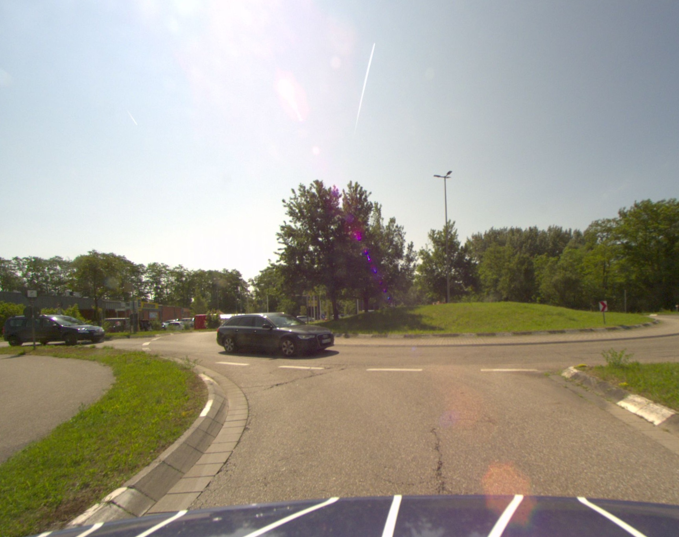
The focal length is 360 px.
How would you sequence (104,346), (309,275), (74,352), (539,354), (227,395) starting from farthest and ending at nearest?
(309,275) → (104,346) → (74,352) → (539,354) → (227,395)

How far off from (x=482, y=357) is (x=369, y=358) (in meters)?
3.68

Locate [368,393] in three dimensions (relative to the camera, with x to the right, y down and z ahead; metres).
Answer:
(0.59, 2.47, 6.87)

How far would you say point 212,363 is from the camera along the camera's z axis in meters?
12.3

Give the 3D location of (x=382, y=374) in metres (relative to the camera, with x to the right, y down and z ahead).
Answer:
(1.13, 2.68, 8.77)

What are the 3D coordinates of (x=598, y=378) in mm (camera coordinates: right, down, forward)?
(5232, 2179, 6253)

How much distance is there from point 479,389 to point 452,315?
538 inches

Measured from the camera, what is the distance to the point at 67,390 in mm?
8950

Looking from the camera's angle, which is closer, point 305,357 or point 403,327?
point 305,357

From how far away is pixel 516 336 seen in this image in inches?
543

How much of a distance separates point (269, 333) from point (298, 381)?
4.42 m

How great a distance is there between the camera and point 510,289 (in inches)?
1801

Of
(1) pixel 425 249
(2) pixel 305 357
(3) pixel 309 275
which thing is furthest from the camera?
(1) pixel 425 249

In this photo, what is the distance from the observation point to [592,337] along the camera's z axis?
1351cm

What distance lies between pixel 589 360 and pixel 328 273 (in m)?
15.3

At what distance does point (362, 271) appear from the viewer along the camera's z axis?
24.5m

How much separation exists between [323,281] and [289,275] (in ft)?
7.81

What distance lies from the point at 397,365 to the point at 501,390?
4.03 meters

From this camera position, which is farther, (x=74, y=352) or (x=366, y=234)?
(x=366, y=234)

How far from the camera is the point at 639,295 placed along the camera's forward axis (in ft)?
124

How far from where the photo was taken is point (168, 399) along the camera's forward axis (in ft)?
22.5

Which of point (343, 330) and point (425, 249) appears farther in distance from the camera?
point (425, 249)

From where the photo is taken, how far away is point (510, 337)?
13769mm
